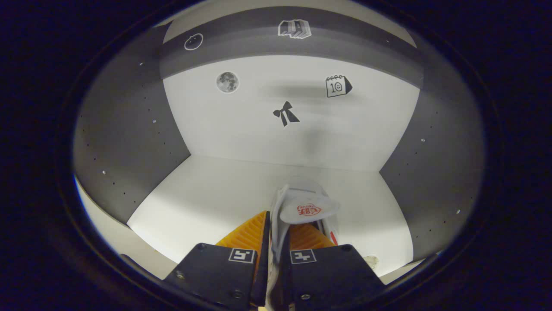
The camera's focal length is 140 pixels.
Find the depth of point x=204, y=173. Round it. Say it as you would aloud.
=> twenty-seven centimetres
Please give distance of point x=254, y=150 from point x=345, y=80. Round it. Say it as you would aloud.
=> twenty-two centimetres
does point x=249, y=167 sit closer to the lens than point x=283, y=241 does
=> no
